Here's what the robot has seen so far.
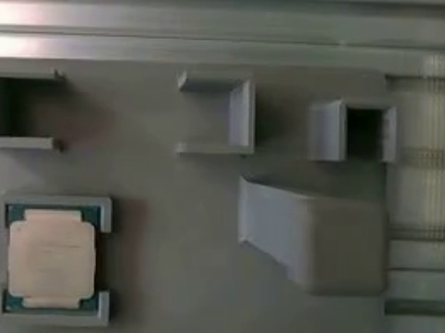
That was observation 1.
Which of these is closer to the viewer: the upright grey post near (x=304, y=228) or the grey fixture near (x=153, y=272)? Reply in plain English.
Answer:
The upright grey post is nearer.
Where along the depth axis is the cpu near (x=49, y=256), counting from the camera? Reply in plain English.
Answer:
It's roughly 12.8 inches from the lens.
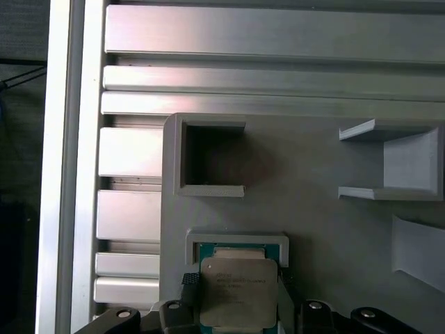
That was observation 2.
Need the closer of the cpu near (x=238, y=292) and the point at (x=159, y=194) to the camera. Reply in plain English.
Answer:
The cpu near (x=238, y=292), it seems.
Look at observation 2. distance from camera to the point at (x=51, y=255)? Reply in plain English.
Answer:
I'd say 6.9 inches.
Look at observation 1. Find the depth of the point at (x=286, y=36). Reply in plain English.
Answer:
Estimated at 14.3 inches.
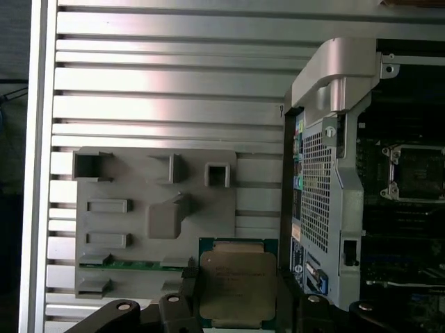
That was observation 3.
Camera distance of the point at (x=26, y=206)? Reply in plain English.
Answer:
Estimated at 15.2 inches.
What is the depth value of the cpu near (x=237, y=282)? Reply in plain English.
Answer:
The depth is 6.0 inches.
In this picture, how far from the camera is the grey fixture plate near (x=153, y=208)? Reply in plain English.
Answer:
Approximately 9.4 inches.
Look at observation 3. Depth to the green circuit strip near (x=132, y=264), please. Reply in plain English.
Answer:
It's 14.3 inches away.
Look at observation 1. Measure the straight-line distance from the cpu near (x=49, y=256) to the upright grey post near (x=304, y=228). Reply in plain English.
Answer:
Looks like 6.2 inches.
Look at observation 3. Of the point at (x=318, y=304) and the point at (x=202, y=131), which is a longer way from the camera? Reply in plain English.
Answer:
Looks like the point at (x=202, y=131).
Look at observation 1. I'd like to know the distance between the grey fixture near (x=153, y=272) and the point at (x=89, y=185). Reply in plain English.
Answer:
They're about 2.2 inches apart.
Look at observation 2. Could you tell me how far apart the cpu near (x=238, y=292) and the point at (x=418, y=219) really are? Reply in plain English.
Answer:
4.6 inches
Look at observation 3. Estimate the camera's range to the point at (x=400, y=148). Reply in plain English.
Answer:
Roughly 14.1 inches from the viewpoint.
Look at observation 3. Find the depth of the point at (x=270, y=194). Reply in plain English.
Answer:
I'd say 15.1 inches.
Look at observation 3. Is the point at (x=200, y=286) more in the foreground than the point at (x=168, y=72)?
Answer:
yes
